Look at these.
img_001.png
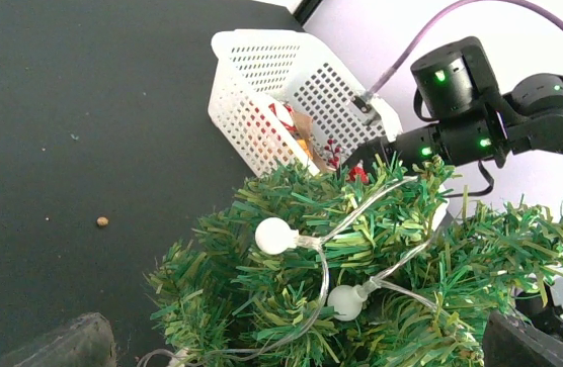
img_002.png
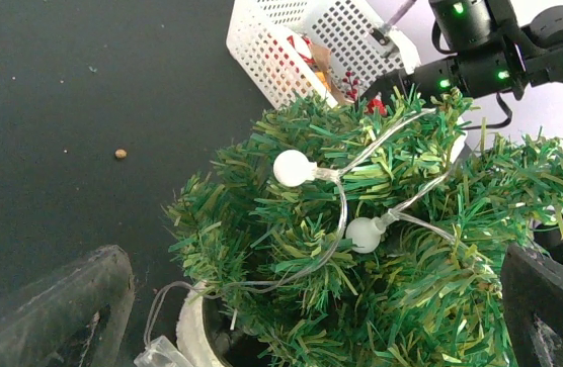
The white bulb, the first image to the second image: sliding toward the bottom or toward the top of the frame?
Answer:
toward the top
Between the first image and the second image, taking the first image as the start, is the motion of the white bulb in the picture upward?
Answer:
yes
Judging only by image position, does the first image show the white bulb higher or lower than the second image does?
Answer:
lower
